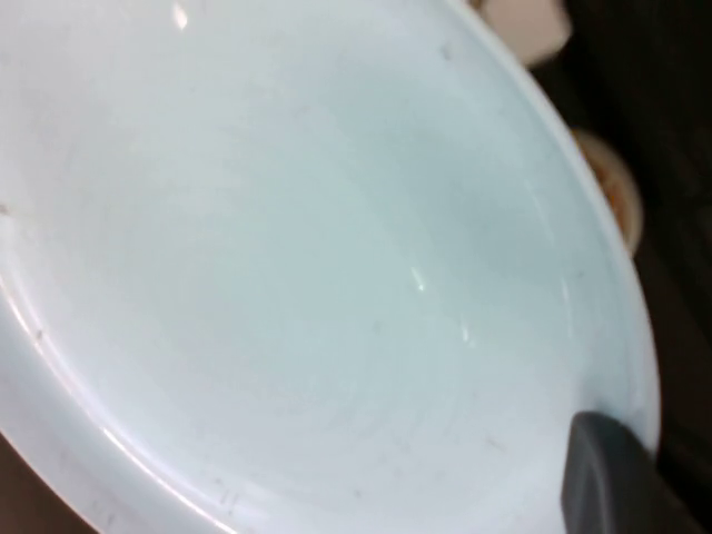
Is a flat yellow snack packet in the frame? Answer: no
